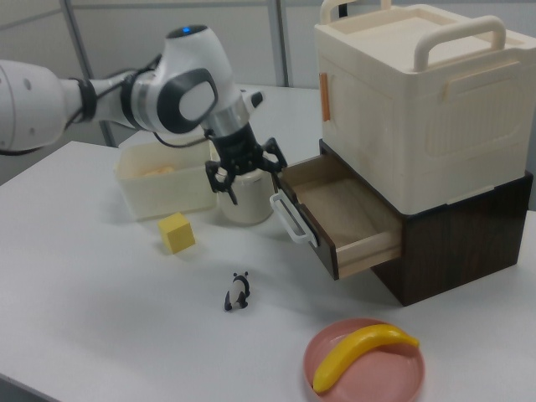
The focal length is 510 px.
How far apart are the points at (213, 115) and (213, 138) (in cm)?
6.3
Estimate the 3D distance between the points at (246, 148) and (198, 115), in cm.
14.7
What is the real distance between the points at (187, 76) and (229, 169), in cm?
23.2
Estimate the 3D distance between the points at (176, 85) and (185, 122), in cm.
5.5
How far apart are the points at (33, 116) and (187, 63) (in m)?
0.260
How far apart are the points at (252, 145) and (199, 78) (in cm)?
18.2
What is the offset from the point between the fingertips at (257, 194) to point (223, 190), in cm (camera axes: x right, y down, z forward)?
-6.5, -0.8, -2.7
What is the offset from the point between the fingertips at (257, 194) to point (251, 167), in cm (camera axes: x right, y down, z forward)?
-1.0, -4.9, -5.3
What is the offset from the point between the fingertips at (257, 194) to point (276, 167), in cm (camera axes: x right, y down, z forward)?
3.7, -5.0, -3.9
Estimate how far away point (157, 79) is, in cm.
75.0
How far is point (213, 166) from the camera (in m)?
0.940
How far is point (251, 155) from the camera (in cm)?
93.1
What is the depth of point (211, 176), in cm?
94.3
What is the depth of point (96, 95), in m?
0.771
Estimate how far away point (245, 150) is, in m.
0.896
